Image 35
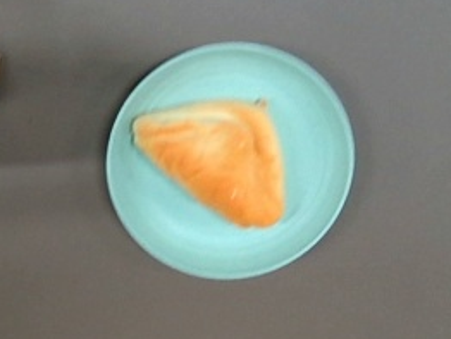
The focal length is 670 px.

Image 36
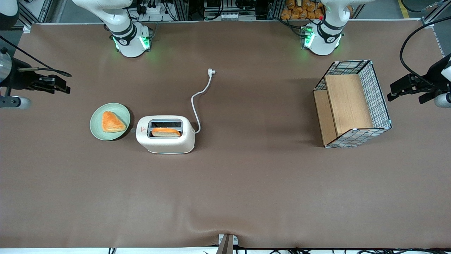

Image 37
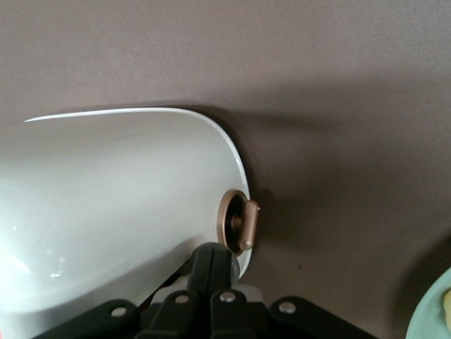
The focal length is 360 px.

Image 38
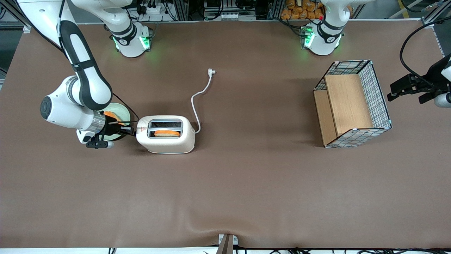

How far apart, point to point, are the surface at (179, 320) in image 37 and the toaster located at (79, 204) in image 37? Straight line: 6.1 cm.
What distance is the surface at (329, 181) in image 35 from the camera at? That's 57.2 cm.
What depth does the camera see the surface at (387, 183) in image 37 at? 21.4 cm.
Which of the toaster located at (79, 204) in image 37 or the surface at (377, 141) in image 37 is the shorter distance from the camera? The closer one is the toaster located at (79, 204) in image 37.
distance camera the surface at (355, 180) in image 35 The surface at (355, 180) in image 35 sits about 58.7 cm away.
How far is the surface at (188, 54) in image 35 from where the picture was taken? 52.1 cm, roughly.
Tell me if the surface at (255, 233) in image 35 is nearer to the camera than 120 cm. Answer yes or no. Yes
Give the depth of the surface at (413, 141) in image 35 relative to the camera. It's roughly 58.1 cm from the lens.
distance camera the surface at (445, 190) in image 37 Estimated at 20.1 cm.
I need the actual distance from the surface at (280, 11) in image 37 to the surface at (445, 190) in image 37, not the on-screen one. About 14.3 cm, straight-line.
